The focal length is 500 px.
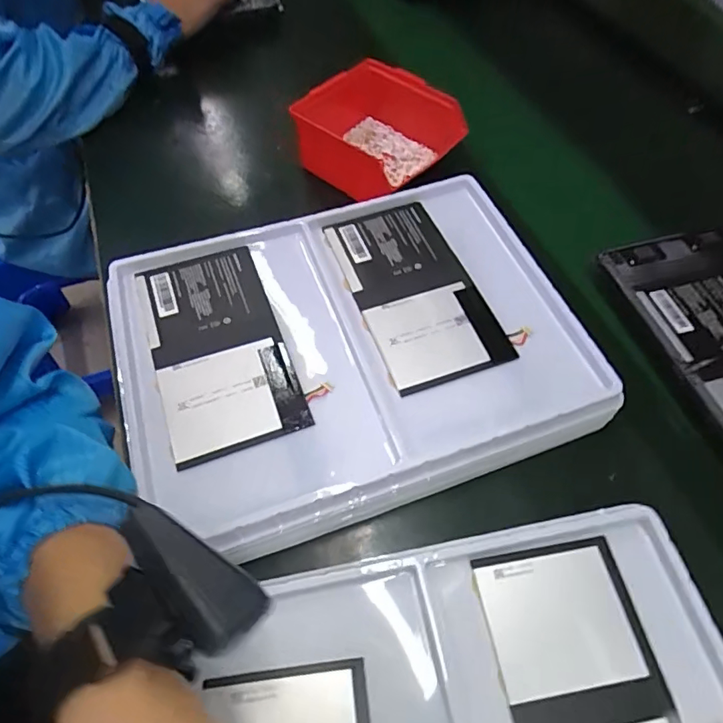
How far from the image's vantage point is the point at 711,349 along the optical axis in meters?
0.398

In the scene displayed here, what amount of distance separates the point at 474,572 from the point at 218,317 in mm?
253

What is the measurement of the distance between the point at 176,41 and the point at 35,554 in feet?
2.017

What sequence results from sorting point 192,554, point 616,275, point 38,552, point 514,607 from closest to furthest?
point 192,554 < point 38,552 < point 514,607 < point 616,275

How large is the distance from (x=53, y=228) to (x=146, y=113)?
0.252 m

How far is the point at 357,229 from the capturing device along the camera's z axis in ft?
1.410

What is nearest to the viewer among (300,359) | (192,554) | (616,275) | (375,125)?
(192,554)

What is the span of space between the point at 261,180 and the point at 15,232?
415mm

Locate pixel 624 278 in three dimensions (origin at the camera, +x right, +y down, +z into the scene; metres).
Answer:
(0.231, -0.073, 0.443)

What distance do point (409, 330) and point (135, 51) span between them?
19.93 inches

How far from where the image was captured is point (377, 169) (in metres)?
0.445

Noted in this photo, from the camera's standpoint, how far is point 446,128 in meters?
0.511

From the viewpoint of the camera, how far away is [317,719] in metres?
0.361

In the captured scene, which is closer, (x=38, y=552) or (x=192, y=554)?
(x=192, y=554)

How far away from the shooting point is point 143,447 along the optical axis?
33.1 centimetres

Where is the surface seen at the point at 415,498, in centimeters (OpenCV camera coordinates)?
(3.7, 9.3, 34.2)

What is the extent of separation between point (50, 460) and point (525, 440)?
284 mm

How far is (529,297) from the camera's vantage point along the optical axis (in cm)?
38.6

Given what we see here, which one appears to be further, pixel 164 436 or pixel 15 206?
pixel 15 206

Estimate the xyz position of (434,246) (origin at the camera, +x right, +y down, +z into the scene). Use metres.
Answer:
(0.061, -0.095, 0.420)

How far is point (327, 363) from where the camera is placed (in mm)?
359

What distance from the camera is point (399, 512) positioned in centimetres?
34.7

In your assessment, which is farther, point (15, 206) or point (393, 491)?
point (15, 206)
